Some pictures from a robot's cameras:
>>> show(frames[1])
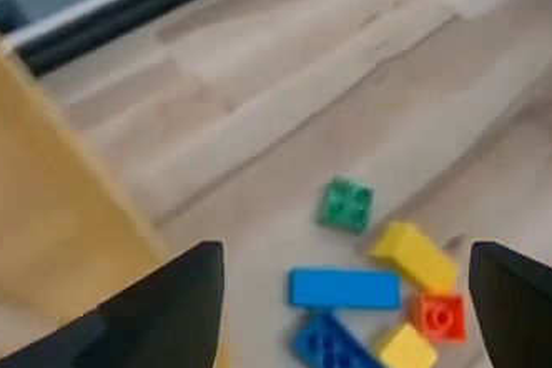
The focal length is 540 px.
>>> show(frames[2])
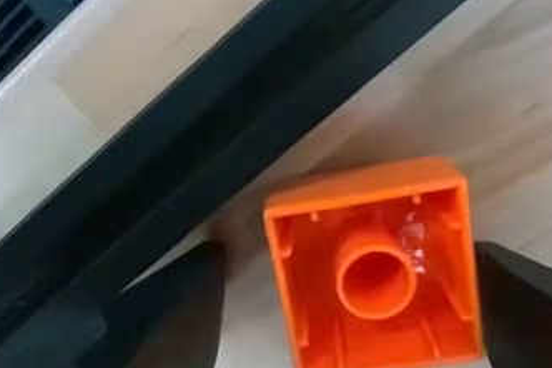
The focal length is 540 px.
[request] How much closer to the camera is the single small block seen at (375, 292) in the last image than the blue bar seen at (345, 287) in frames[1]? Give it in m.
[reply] 0.273
